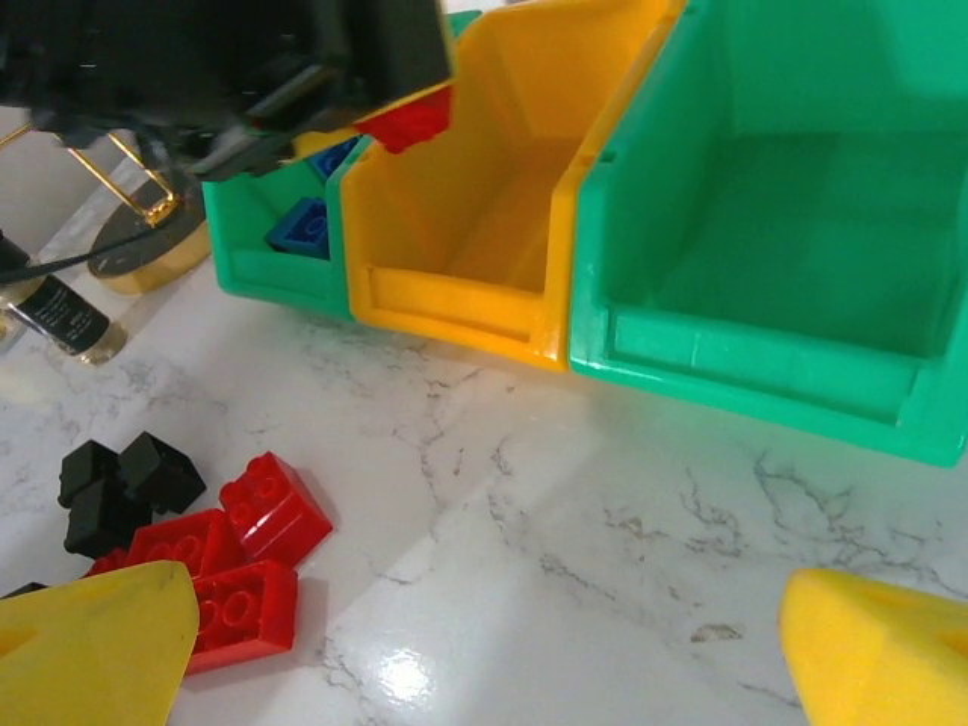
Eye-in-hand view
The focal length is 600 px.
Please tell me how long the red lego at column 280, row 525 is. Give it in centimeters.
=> 4.8 centimeters
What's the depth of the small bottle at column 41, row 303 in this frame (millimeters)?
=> 384 millimeters
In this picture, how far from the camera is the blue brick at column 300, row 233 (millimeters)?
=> 343 millimeters
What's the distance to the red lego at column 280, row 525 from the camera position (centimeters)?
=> 25.4 centimeters
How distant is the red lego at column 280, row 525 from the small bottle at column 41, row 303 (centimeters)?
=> 26.3 centimeters
